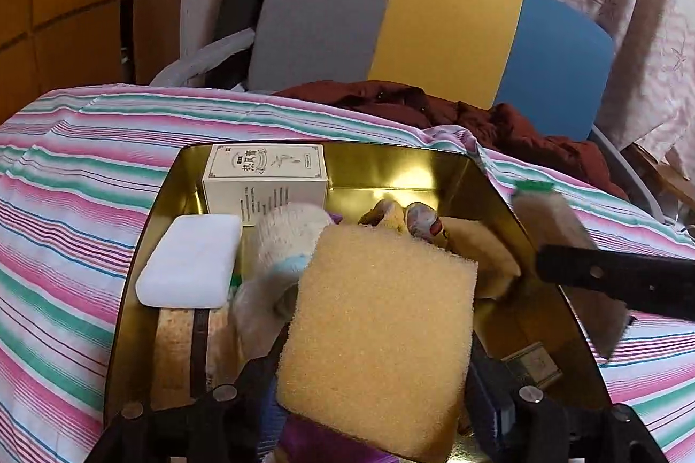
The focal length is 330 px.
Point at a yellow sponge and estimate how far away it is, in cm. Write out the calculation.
Position in the image: (379, 339)
Edges: (293, 318), (468, 362)
Span in the image = √((468 − 293)² + (362 − 318)²) = 180 px
True span ≈ 5.2 cm
Depth = focal length × true span / span in the image = 330 × 5.2 / 180 = 9.5 cm
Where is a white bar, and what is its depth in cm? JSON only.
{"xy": [192, 261], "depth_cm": 18.6}
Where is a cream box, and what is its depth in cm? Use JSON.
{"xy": [264, 181], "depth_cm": 23.2}
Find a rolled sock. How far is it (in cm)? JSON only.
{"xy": [288, 237], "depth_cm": 17.1}
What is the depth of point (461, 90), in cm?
87.9
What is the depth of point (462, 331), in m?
0.093
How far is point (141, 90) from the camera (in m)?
0.422
